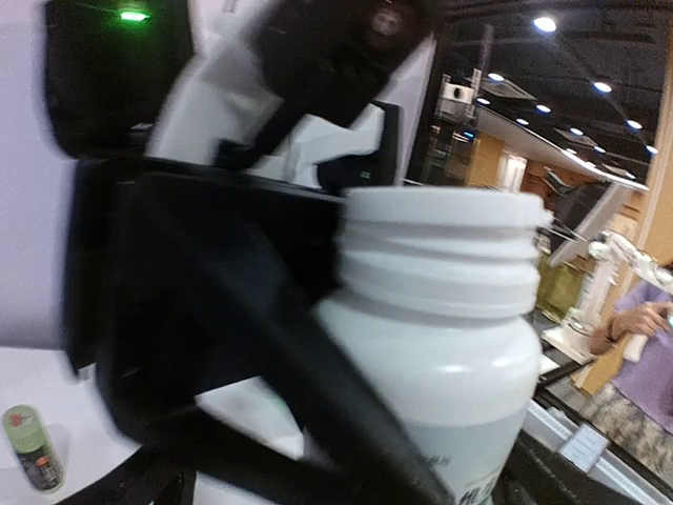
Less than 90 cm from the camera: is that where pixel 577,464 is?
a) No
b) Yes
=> b
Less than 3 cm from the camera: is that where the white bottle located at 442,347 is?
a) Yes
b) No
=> b
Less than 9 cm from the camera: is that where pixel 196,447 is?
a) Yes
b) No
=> a
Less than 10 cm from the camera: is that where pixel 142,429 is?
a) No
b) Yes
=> b
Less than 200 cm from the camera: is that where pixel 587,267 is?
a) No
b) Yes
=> a
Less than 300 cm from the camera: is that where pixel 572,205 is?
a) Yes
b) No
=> a
